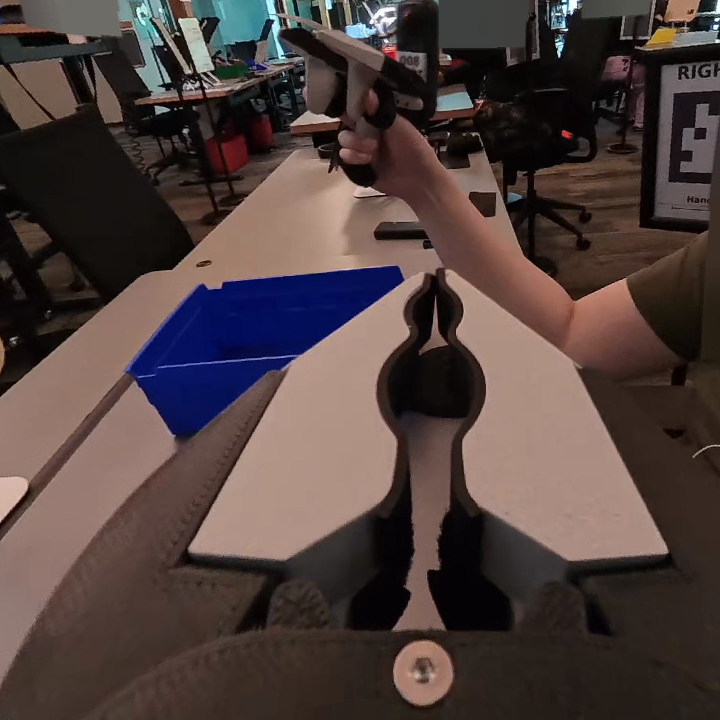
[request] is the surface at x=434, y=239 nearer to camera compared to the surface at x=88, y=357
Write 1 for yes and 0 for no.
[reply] 1
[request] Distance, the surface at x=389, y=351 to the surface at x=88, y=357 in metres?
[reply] 0.829
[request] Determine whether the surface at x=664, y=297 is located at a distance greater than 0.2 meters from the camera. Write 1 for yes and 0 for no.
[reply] 1
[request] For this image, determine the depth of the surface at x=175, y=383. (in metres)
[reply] 0.578
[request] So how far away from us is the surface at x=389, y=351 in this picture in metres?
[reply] 0.102
